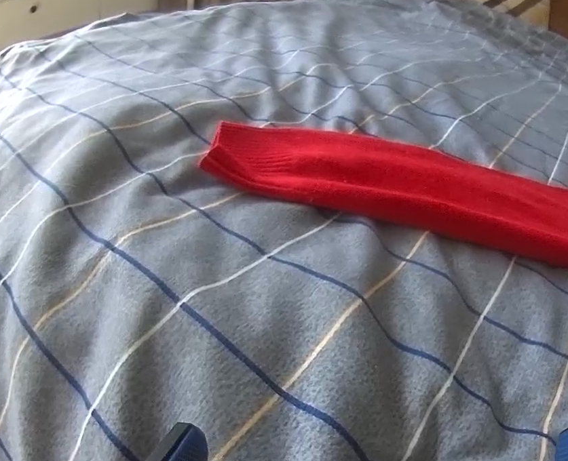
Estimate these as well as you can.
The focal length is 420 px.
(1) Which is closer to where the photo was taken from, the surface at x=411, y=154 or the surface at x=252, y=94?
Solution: The surface at x=411, y=154, I think.
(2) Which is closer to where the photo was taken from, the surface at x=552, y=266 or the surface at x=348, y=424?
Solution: The surface at x=348, y=424, I think.
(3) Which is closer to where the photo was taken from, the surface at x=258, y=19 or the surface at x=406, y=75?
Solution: The surface at x=406, y=75, I think.
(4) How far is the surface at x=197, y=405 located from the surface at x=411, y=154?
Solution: The distance is about 21.2 centimeters.
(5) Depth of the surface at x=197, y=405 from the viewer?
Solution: Its depth is about 12.4 centimeters.
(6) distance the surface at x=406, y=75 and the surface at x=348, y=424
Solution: Approximately 38.9 centimeters.
